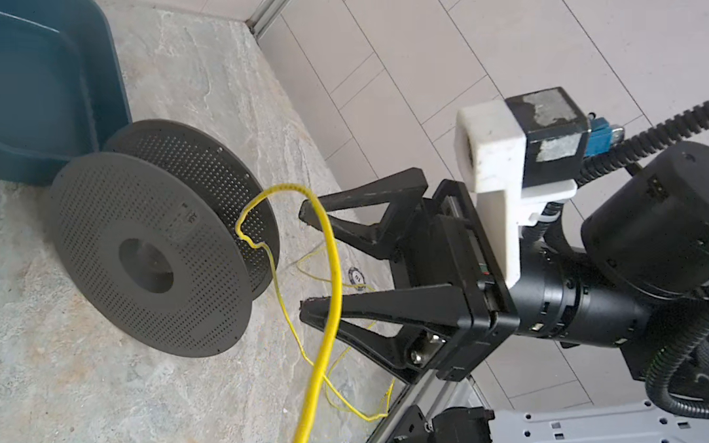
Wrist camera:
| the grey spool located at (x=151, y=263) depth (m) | 0.36 |
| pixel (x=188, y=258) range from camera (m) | 0.33 |
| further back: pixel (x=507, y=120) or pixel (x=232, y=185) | pixel (x=232, y=185) |
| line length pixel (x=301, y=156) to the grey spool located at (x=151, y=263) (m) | 0.48 |
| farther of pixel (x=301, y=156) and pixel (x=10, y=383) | pixel (x=301, y=156) |
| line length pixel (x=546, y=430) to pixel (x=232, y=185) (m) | 0.42 |
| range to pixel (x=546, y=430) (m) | 0.53 |
